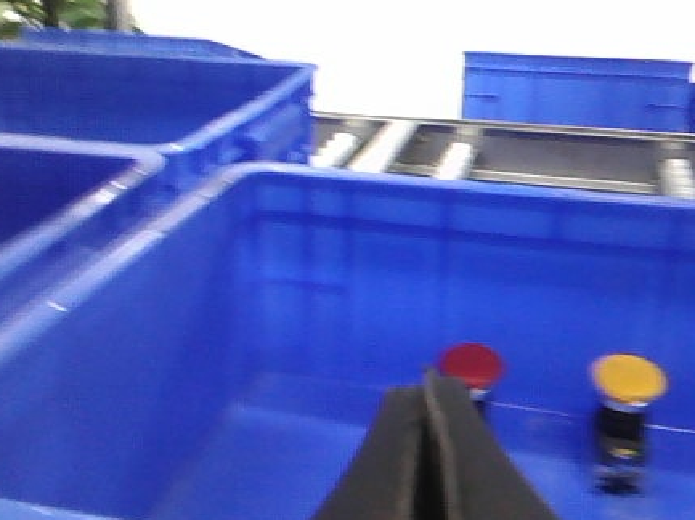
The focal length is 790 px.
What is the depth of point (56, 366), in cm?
34.1
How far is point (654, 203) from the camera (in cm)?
47.0
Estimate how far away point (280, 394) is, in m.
0.551
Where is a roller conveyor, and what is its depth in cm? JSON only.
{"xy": [629, 167], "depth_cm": 120.4}
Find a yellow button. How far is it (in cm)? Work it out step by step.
Position in the image: (629, 379)
Endpoints: (594, 378), (665, 378)
Size in the image = 665 - 594 = 71 px
True size ≈ 4.0 cm
Distance = focal length · true size / size in the image = 790 · 4.0 / 71 = 44.5 cm
